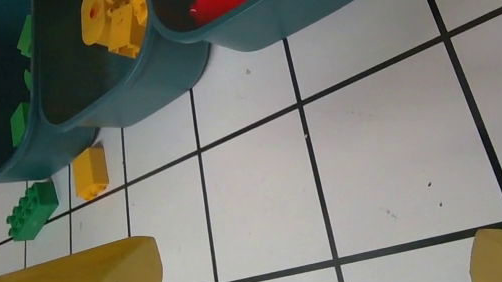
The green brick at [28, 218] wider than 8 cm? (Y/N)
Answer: N
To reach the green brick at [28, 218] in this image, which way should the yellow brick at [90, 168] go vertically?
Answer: down
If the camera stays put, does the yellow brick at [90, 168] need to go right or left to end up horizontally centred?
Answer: right
